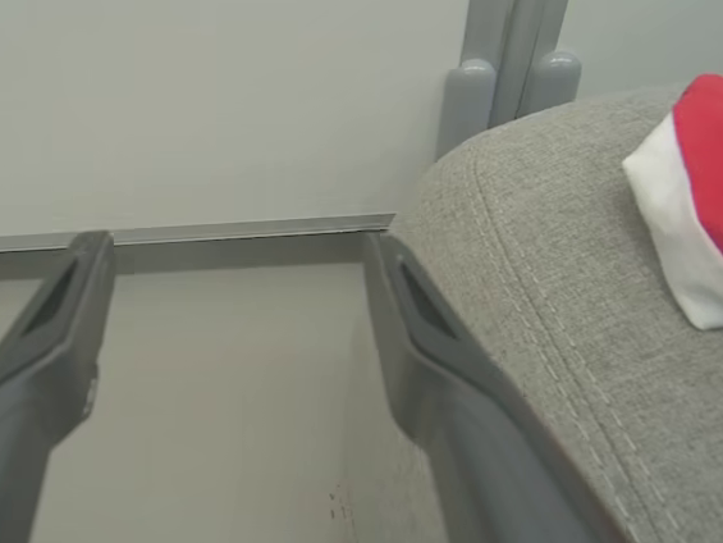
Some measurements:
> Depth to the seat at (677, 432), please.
It's roughly 17 cm from the lens.
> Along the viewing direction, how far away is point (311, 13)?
Maybe 47 cm.
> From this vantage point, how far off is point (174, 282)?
Approximately 65 cm.
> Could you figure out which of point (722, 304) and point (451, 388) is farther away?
Farther: point (722, 304)
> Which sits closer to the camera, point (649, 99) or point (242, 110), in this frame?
Going with point (649, 99).
